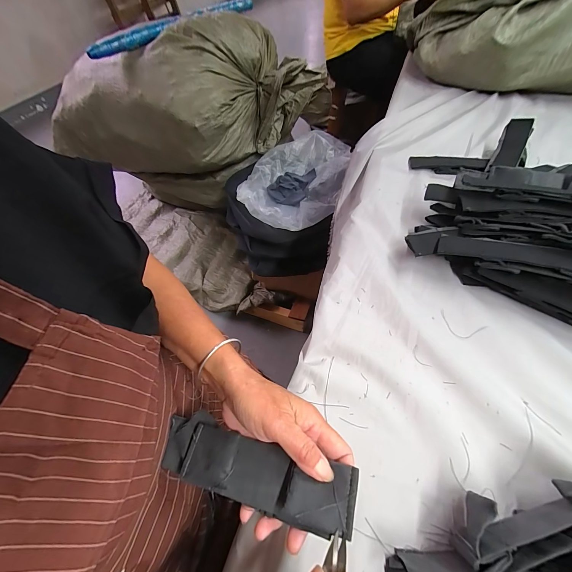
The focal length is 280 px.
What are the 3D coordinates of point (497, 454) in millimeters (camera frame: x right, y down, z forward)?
(213, 169, 280)

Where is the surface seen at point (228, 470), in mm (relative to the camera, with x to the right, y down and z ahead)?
(-48, 156, 235)

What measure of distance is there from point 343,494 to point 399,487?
94 millimetres

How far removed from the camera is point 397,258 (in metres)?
0.438

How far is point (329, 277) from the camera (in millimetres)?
428

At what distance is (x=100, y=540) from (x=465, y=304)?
0.440 metres

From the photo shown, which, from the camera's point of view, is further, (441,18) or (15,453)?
(441,18)

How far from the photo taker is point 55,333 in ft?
0.531

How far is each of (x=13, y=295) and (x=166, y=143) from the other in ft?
3.148

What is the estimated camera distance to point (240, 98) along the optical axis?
94.7cm

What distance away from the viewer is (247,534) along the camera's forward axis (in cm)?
25.7

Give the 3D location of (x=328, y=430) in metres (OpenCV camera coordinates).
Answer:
(0.036, 0.125, 0.240)

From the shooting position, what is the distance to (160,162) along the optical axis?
3.382 ft

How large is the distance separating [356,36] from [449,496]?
1.470 metres

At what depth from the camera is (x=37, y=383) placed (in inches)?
6.06

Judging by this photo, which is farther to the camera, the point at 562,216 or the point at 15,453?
the point at 562,216

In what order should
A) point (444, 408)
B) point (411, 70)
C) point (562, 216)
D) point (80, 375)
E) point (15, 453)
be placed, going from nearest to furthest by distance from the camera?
point (15, 453) → point (80, 375) → point (444, 408) → point (562, 216) → point (411, 70)

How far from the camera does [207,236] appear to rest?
1398mm

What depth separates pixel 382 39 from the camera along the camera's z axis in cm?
103.1

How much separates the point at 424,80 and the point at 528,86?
0.821ft

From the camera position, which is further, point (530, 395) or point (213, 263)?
point (213, 263)

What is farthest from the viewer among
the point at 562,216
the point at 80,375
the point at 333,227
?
the point at 333,227

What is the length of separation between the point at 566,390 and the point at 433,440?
0.169 meters
